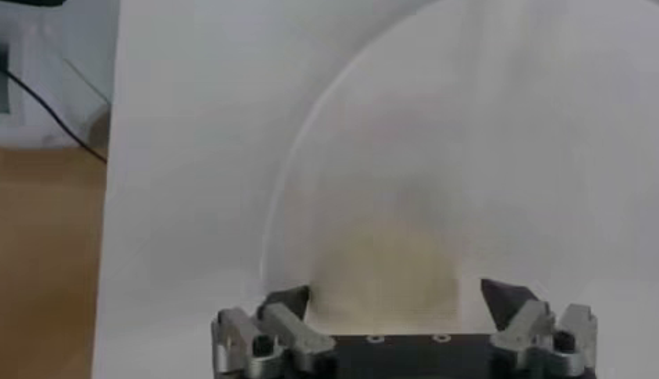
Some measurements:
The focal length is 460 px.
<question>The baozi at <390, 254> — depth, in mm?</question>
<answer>245 mm</answer>
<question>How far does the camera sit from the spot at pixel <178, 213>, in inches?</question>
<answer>9.6 in</answer>
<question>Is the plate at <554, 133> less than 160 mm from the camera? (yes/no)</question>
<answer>No</answer>
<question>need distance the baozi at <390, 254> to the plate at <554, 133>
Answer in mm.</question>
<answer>114 mm</answer>
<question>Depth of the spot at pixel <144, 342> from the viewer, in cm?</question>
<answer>24.5 cm</answer>
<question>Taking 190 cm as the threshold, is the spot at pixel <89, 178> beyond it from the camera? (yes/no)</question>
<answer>No</answer>
